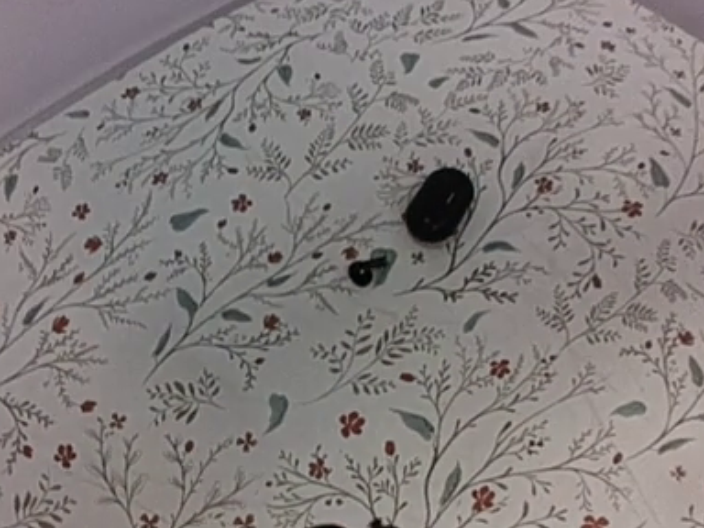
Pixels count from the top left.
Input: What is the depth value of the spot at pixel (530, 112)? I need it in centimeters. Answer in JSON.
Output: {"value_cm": 52.8}
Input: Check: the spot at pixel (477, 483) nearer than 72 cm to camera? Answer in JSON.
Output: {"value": true}
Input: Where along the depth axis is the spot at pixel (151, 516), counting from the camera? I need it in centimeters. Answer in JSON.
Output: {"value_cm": 36.4}
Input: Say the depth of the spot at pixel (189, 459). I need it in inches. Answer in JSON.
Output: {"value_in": 15.1}
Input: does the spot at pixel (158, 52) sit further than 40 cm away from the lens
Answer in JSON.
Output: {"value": true}
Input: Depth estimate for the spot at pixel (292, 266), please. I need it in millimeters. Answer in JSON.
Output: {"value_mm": 457}
